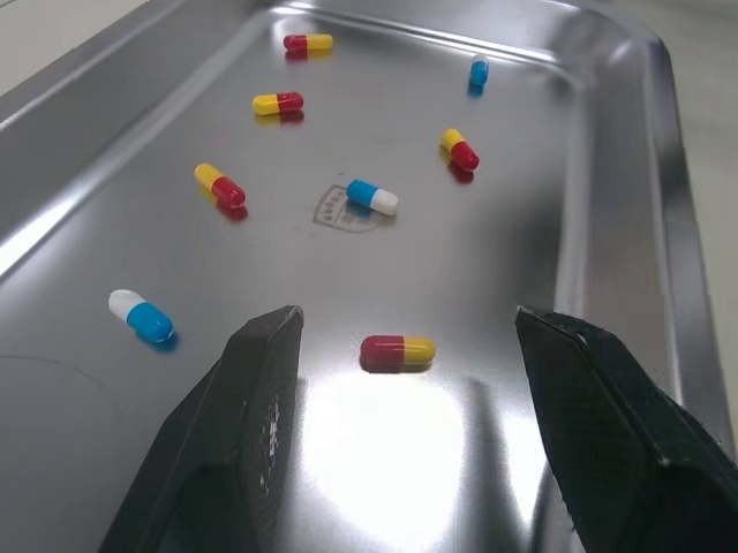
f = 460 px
How much distance separates the camera from the blue-white capsule at pixel (142, 316), in m?
Answer: 0.115 m
Distance from the blue-white capsule at pixel (142, 316) to the red-yellow capsule at pixel (399, 350), in m?
Answer: 0.066 m
Is the red-yellow capsule at pixel (399, 350) less than 0.21 m away from where the picture was taken? True or false?
Answer: true
Distance of the spot at (84, 345) from the lens, in m?
Answer: 0.117 m
Less than 0.4 m from the camera: is that where the spot at (428, 68) is? True or false?
Answer: true
